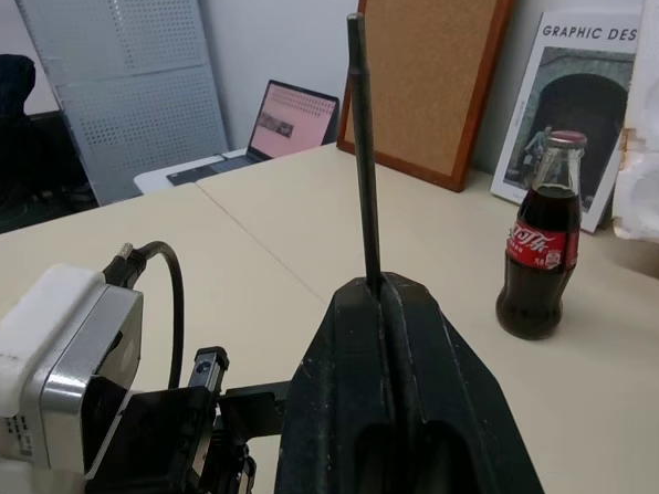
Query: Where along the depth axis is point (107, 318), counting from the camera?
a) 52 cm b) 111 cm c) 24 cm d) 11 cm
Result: d) 11 cm
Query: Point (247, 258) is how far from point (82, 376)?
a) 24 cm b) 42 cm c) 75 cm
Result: b) 42 cm
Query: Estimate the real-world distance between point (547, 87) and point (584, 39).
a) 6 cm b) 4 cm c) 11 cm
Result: a) 6 cm
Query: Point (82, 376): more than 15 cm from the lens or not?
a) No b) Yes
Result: a) No
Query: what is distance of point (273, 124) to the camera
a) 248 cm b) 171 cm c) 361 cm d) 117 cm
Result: d) 117 cm
